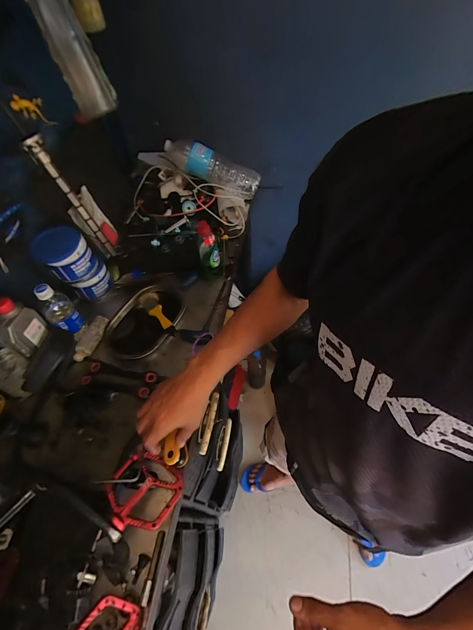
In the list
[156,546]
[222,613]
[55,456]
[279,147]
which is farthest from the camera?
[222,613]

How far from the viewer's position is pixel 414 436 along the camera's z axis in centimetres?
22.0

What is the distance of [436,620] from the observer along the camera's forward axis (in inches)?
11.82

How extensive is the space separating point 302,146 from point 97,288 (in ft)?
2.54

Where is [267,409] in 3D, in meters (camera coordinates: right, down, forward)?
(0.148, 0.448, 1.378)

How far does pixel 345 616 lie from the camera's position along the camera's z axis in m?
0.31

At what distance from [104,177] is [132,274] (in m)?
0.33

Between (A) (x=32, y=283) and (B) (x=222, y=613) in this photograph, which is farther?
(B) (x=222, y=613)

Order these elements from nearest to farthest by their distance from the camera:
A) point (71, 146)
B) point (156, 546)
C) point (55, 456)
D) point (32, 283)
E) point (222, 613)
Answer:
point (156, 546) < point (55, 456) < point (32, 283) < point (71, 146) < point (222, 613)

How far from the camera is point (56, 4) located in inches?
14.76

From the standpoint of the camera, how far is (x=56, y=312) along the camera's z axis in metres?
0.65

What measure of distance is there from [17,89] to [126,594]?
0.97 m

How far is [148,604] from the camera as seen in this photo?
41.2cm

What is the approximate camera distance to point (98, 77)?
42.0cm

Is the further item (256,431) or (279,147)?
(256,431)

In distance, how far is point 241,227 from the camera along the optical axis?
35.90 inches

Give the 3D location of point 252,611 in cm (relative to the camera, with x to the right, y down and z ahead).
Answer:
(5.6, 107.6, 105.6)

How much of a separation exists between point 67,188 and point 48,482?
1.931 feet

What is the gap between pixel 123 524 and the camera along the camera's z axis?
434 millimetres

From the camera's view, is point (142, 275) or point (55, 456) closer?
point (55, 456)

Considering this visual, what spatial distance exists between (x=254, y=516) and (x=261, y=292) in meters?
1.13

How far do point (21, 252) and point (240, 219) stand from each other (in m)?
0.59

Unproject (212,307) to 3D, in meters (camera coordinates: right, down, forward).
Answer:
(-0.062, -0.019, 0.747)
